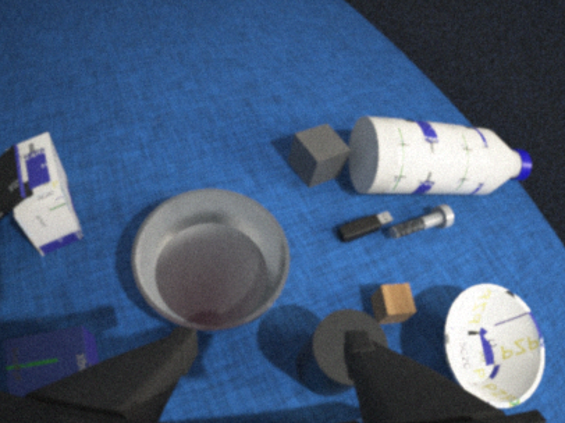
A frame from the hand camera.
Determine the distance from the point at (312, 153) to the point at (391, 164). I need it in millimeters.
58 mm
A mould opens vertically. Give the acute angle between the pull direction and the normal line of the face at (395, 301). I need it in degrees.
0 deg
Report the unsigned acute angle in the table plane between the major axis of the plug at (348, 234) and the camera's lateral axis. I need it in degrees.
26 deg
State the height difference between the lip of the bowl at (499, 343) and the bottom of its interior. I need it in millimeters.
31 mm
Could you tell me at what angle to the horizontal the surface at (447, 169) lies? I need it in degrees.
58 deg
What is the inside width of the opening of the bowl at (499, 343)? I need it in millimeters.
78 mm
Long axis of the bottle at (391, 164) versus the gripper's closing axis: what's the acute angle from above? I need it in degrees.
9 deg
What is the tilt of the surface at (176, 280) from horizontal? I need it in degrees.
0 deg
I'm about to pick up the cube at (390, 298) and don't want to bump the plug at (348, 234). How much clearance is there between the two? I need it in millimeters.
44 mm
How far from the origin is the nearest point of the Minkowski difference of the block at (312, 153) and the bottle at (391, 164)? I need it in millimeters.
9 mm
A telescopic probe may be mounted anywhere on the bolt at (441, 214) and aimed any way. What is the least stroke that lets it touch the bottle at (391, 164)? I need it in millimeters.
9 mm
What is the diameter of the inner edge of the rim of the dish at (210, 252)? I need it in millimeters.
89 mm
